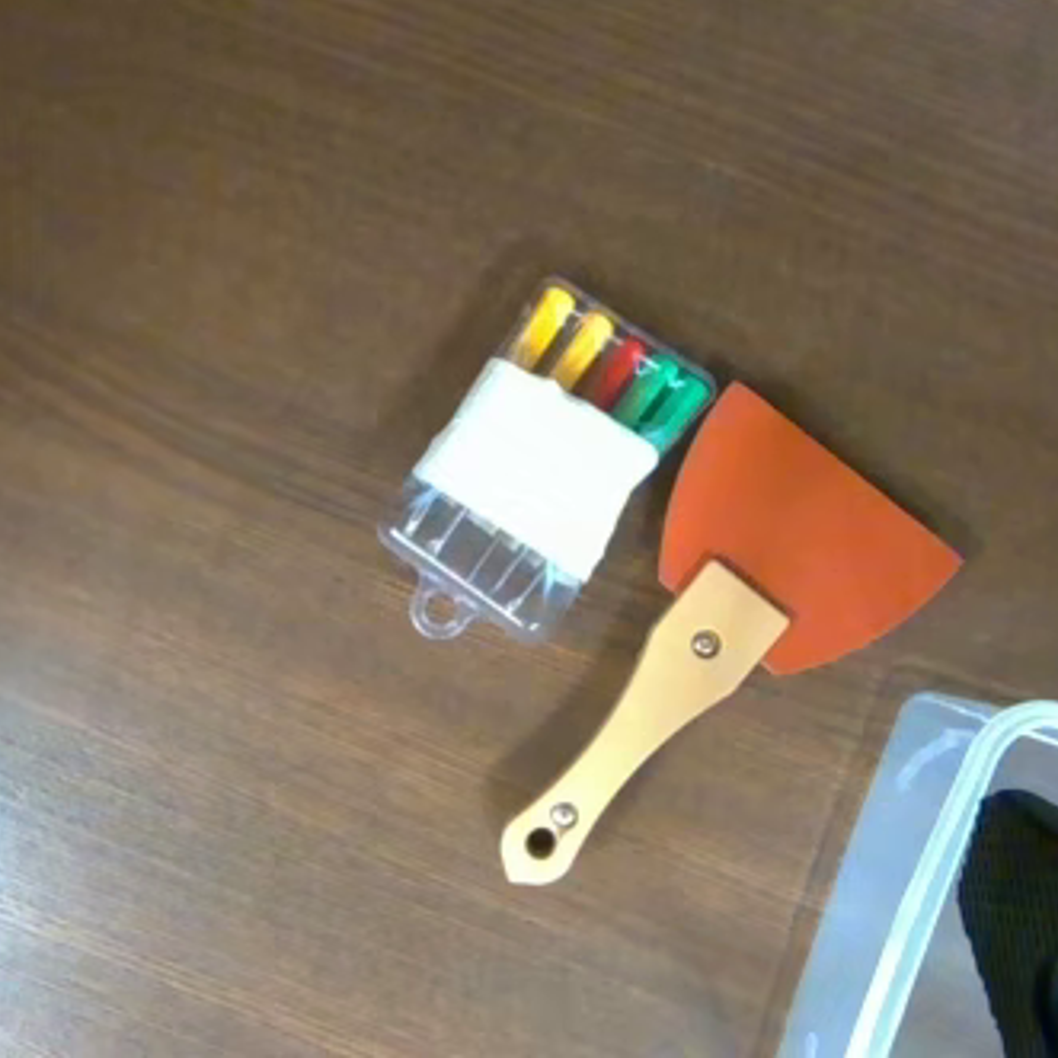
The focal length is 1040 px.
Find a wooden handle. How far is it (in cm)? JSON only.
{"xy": [723, 624], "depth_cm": 35.3}
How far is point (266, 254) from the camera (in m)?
0.391
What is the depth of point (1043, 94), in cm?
36.8
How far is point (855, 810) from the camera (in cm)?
36.1
